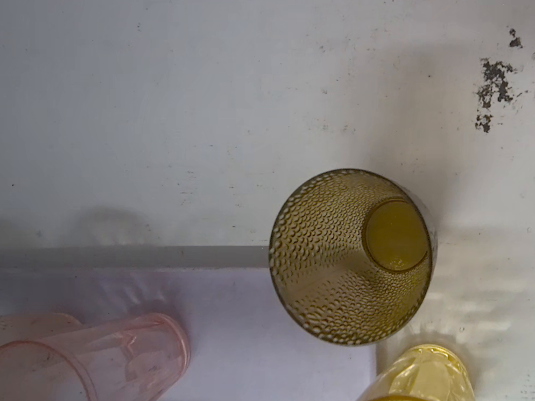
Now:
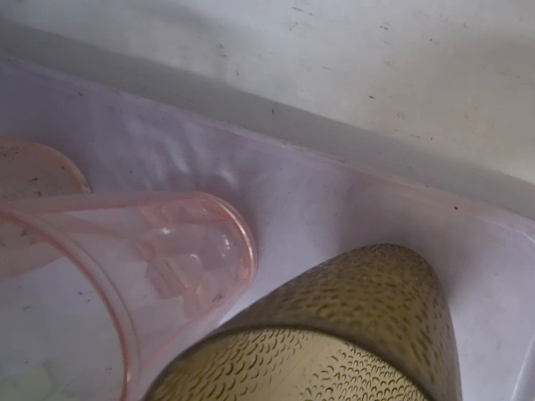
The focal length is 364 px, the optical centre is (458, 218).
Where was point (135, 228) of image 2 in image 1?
[97, 335]
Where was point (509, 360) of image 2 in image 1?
[361, 364]
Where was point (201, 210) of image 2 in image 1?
[142, 321]
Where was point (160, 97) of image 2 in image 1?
[118, 263]
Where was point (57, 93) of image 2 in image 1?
[62, 279]
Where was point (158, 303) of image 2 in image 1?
[109, 371]
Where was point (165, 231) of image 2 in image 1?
[116, 335]
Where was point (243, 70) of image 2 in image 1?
[161, 234]
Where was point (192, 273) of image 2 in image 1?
[134, 355]
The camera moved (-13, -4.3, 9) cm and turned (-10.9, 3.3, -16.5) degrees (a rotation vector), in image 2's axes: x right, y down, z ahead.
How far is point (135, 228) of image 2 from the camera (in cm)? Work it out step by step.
Match in image 1: (97, 335)
Lens distortion: small, but non-square pixels can throw off triangulation
Depth by eye ≈ 11.6 cm
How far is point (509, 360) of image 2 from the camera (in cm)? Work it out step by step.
Match in image 1: (361, 364)
Lens distortion: small, but non-square pixels can throw off triangulation
Depth by eye ≈ 18.0 cm
